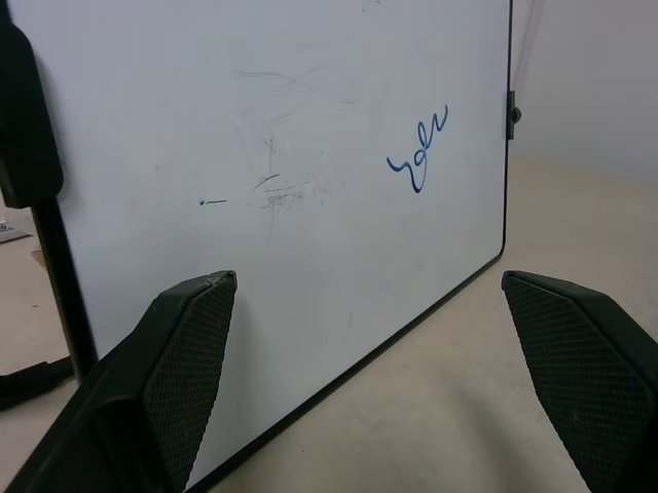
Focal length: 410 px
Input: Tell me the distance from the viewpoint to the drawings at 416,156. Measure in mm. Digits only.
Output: 178
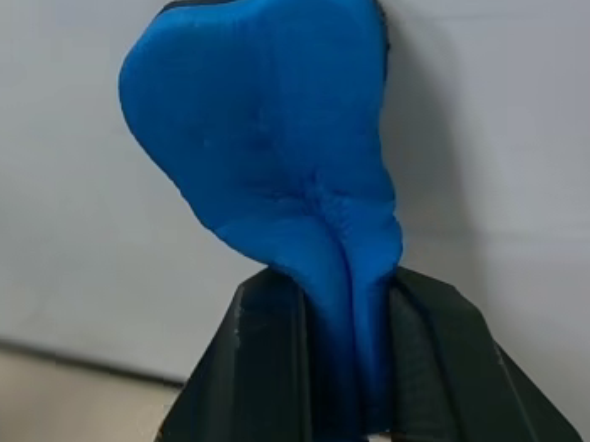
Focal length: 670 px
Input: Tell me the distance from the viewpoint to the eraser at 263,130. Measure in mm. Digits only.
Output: 93
